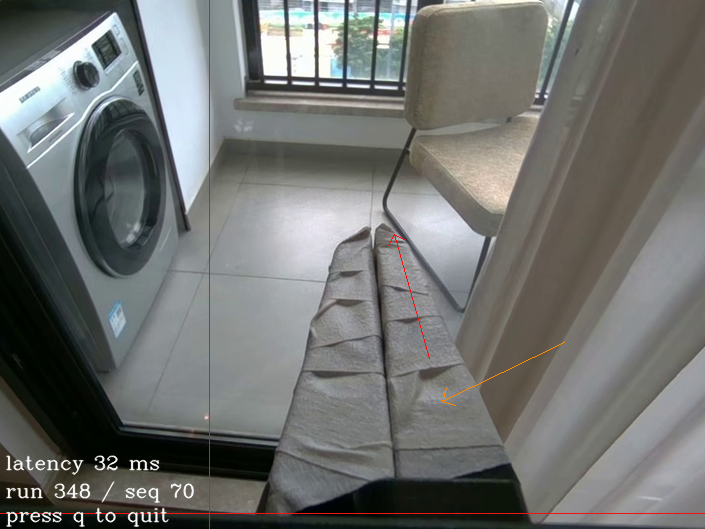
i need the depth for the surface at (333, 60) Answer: Approximately 193 cm
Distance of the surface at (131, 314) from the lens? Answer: Approximately 129 cm
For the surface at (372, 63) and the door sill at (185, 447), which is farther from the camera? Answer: The surface at (372, 63)
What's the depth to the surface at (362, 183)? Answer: Approximately 196 cm
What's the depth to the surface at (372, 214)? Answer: Approximately 182 cm
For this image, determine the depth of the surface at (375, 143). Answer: Approximately 204 cm
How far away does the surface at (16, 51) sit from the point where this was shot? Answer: Approximately 91 cm
